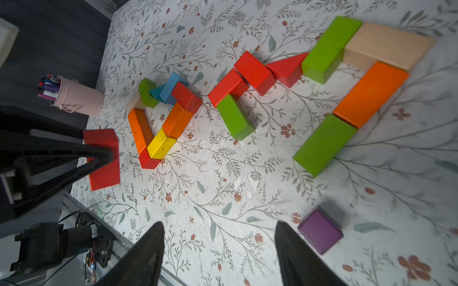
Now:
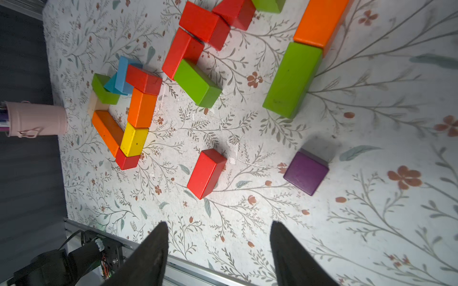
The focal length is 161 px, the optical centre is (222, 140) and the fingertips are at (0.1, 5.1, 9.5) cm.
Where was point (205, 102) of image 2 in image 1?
[239, 135]
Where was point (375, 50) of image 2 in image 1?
[403, 143]
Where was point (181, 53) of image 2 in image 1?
[229, 89]
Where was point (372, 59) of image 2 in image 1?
[399, 149]
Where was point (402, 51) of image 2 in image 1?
[427, 152]
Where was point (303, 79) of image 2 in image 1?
[335, 147]
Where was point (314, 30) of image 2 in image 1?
[353, 111]
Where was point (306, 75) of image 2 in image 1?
[338, 145]
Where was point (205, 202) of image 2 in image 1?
[212, 225]
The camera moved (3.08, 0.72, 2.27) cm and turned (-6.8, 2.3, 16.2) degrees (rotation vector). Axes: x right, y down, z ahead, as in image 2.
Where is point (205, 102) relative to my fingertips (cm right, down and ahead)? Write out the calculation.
Match in image 1: (239, 135)
Lens distortion: small
Corrected for the turn = (239, 135) rotated by (6.8, -2.3, -16.2) degrees = (228, 112)
Parallax in x = 228 − 205 = 23 px
Pixels from centre = 228 − 222 = 6 px
Depth = (focal length × move right − pixels from centre × move ahead) ÷ parallax = (161 × 3.08 − 6 × 2.27) ÷ 23 = (495.88 − 13.62) ÷ 23 = 482.26 ÷ 23 = 21.0 cm
Right of the camera ≈ -2.1 cm
Down from the camera ≈ -4.6 cm
Offset = (right, down, depth) − fingertips = (-2.1, -4.6, 21.0) − (0.1, 5.1, 9.5) = (-2.2, -9.7, 11.5) cm
Between the fingers? no
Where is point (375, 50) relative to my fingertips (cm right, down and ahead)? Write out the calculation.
Match in image 1: (403, 143)
Lens distortion: small, but non-square pixels can throw off triangulation
Estimated depth ≈ 14.1 cm
Right of the camera ≈ 13.6 cm
Down from the camera ≈ -7.4 cm
Offset = (right, down, depth) − fingertips = (13.6, -7.4, 14.1) − (0.1, 5.1, 9.5) = (13.5, -12.5, 4.6) cm
Between the fingers? no
